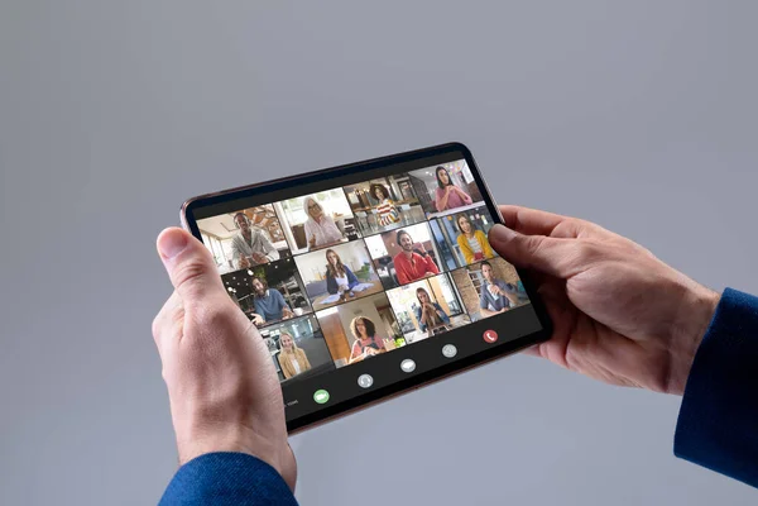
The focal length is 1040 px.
How long is the tablet at pixel (369, 277) in actual size in centimetres?
27.0
